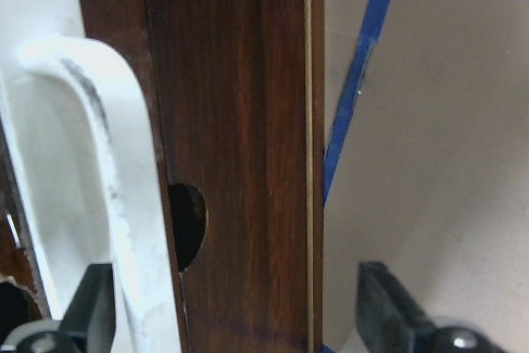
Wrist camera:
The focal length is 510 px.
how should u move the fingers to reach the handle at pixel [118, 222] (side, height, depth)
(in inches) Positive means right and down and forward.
(-1.2, -1.1, -1.1)
